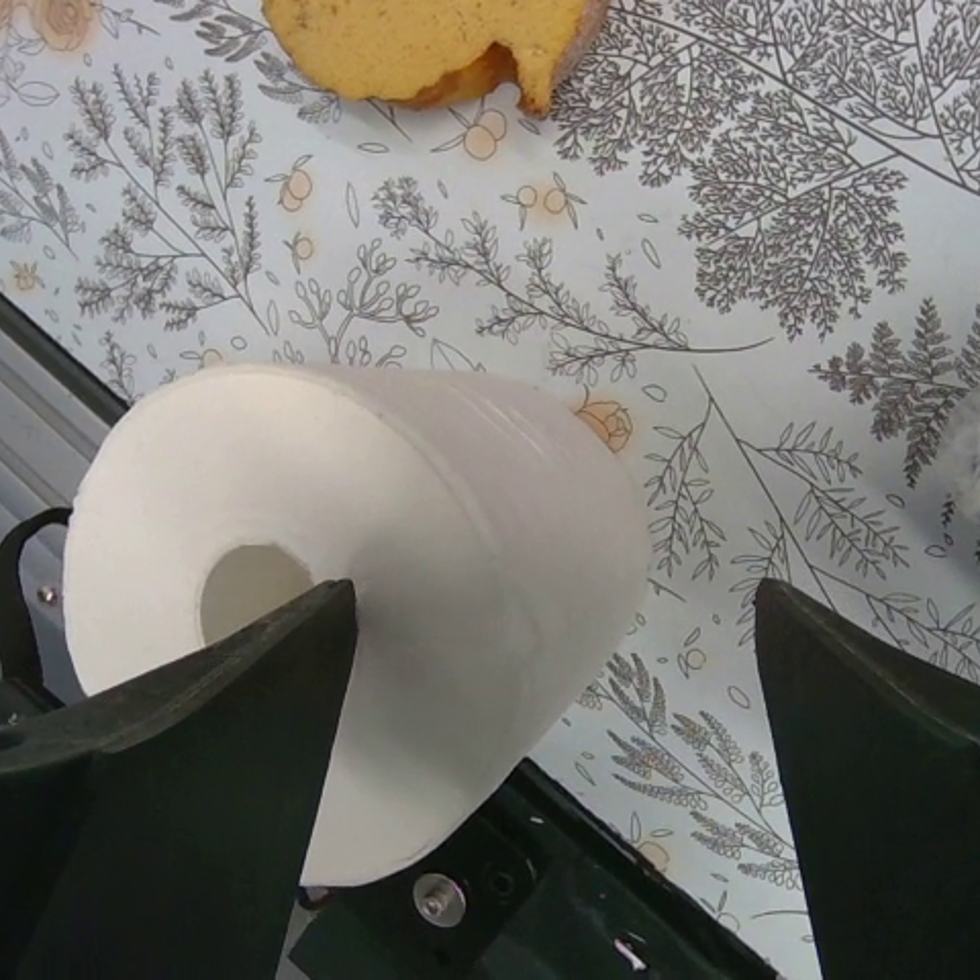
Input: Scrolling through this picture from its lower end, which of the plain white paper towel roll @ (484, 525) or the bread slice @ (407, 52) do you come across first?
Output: the plain white paper towel roll
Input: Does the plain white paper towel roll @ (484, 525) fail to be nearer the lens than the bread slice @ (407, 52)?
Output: no
